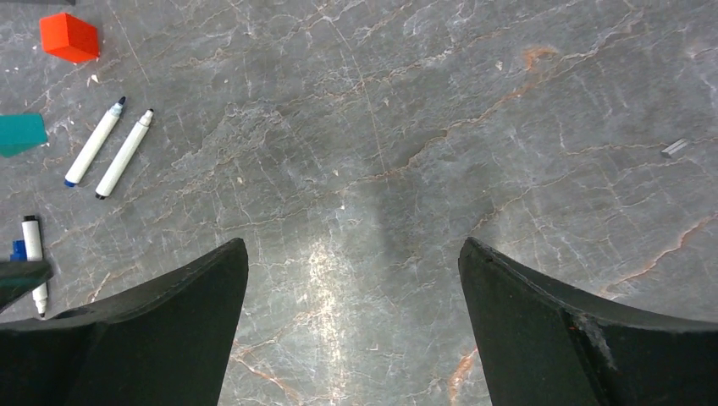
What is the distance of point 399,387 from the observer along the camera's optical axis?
9.44 inches

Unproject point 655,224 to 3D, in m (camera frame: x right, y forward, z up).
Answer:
(0.169, 0.205, -0.012)

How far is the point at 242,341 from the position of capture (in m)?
0.266

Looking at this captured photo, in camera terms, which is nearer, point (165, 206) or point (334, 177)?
point (334, 177)

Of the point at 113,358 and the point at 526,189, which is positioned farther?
the point at 526,189

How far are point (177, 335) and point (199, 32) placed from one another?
0.254 meters

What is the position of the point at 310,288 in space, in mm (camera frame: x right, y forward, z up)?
(-32, 254, -59)

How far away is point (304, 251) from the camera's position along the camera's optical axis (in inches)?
10.01

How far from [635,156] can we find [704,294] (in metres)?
0.084

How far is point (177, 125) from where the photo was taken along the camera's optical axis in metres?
0.278

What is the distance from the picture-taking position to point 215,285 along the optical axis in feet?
0.371

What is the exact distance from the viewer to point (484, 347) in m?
0.119

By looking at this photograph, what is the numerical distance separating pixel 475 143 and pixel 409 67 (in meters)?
0.065

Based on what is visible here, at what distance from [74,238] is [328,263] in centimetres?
22.2

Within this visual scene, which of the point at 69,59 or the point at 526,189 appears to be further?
the point at 69,59

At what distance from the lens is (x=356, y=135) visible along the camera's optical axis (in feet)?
0.804

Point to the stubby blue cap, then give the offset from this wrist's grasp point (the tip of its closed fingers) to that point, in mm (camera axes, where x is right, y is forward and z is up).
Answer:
(17, 250), offset (-284, 155, -22)

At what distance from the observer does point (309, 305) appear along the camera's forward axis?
0.833ft
